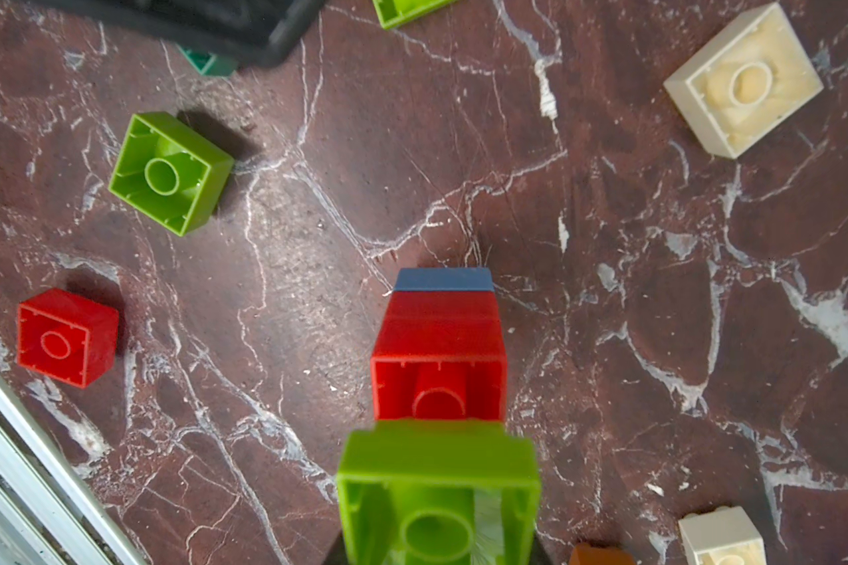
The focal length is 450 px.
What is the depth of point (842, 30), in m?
0.160
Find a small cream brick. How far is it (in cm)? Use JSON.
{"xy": [721, 537], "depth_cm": 22.4}
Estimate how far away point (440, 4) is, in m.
0.155
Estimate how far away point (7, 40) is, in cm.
17.9
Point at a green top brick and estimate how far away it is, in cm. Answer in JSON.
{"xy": [438, 484], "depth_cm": 7.0}
